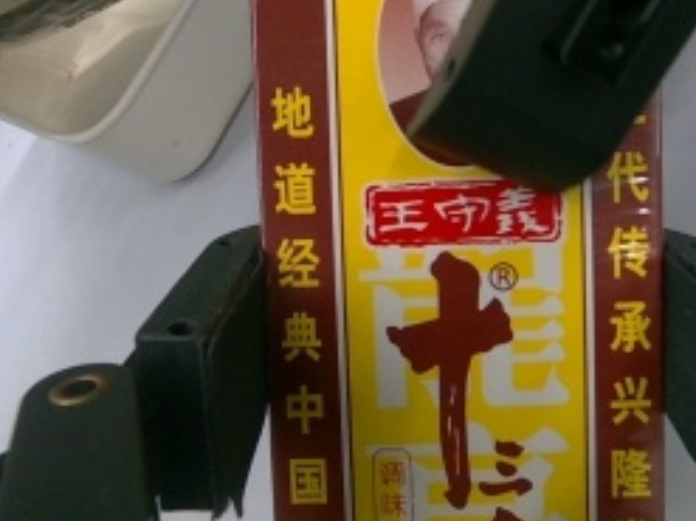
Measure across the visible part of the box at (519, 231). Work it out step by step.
Actual size ~ 5.2 cm
Edges: (263, 234), (660, 230)
Size in the image = sqrt((660 - 263)**2 + (234 - 230)**2) = 397 px
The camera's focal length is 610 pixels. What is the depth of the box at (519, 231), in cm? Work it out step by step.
Depth = focal length * actual size / size in the image = 610 * 5.2 / 397 = 8.0 cm
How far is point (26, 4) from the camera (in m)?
0.21
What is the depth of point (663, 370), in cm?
8.0
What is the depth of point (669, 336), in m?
0.08
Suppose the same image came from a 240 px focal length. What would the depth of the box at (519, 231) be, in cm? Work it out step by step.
Depth = focal length * actual size / size in the image = 240 * 5.2 / 397 = 3.1 cm
